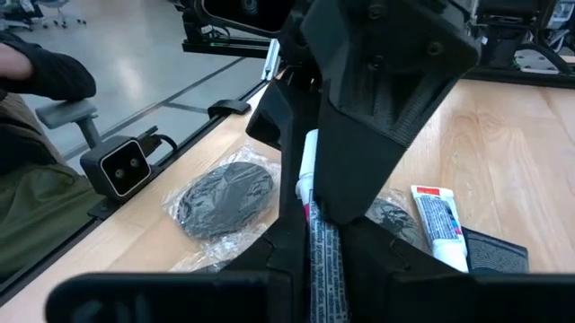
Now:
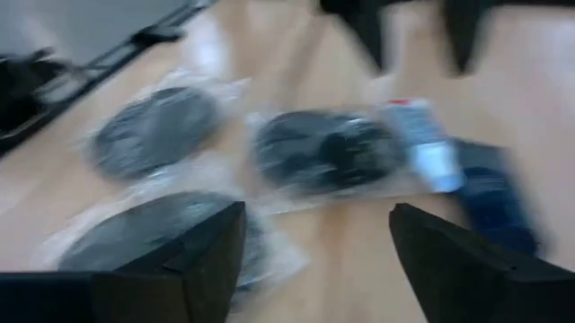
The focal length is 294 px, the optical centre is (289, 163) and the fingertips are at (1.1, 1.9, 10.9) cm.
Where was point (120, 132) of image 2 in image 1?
[199, 199]
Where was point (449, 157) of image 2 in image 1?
[460, 254]
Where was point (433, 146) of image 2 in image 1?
[448, 242]
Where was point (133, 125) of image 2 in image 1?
[209, 194]
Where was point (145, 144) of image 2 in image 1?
[217, 212]
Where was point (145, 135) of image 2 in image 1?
[217, 205]
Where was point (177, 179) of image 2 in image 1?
[238, 246]
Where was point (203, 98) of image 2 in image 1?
[263, 176]
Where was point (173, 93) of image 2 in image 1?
[240, 169]
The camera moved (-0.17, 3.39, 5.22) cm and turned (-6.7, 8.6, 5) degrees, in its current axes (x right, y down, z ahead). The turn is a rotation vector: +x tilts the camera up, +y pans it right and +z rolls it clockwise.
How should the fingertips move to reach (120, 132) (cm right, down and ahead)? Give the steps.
In image 1: (199, 199)
Lens distortion: small
Without the rotation = (199, 199) rotated by (6.7, -8.6, -5) degrees = (151, 176)
Shift in y = 176 - 132 = 44 px
Pixels from centre = 176 - 163 = 13 px
Depth = (focal length * move down - pixels from centre * move ahead) / shift = (294 * 3.39 - 13 * 5.22) / 44 = (996.66 - 67.86) / 44 = 928.8 / 44 = 21.1 cm
Right of the camera = (x - centre x) * depth / focal length = (120 - 289) * 21.1 / 294 = -12.1 cm
Down from the camera = (y - centre y) * depth / focal length = (132 - 163) * 21.1 / 294 = -2.2 cm
From the fingertips = (right, down, depth) - fingertips = (-12.1, -2.2, 21.1) - (1.1, 1.9, 10.9) = (-13.2, -4.1, 10.2) cm
Would closing now pinch that exact spot? no
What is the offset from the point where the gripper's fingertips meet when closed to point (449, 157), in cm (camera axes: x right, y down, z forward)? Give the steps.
In image 1: (460, 254)
Lens distortion: small
Without the rotation = (460, 254) rotated by (6.7, -8.6, -5) degrees = (407, 201)
Shift in y = 201 - 157 = 44 px
Pixels from centre = 201 - 163 = 38 px
Depth = (focal length * move down - pixels from centre * move ahead) / shift = (294 * 3.39 - 38 * 5.22) / 44 = (996.66 - 198.36) / 44 = 798.3 / 44 = 18.1 cm
Right of the camera = (x - centre x) * depth / focal length = (449 - 289) * 18.1 / 294 = 9.9 cm
Down from the camera = (y - centre y) * depth / focal length = (157 - 163) * 18.1 / 294 = -0.4 cm
From the fingertips = (right, down, depth) - fingertips = (9.9, -0.4, 18.1) - (1.1, 1.9, 10.9) = (8.8, -2.3, 7.2) cm
Would closing now pinch that exact spot? no
